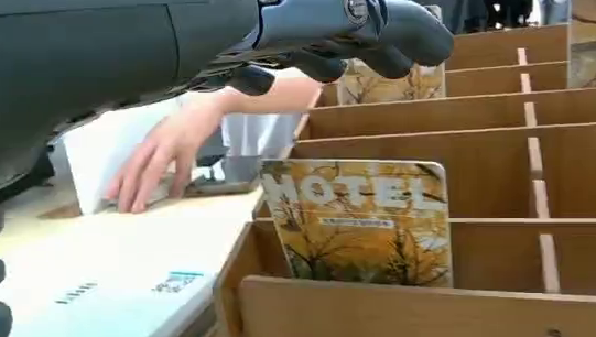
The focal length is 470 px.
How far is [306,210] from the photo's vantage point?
0.142 m

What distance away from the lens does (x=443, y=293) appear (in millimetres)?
127

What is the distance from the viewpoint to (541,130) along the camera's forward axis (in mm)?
172

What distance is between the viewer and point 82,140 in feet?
1.602

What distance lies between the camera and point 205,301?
249 mm

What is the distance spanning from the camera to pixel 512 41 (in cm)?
26.7

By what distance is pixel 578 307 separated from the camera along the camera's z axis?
11.4 cm

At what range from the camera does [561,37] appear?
0.839 ft

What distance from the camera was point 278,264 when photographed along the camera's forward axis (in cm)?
17.3
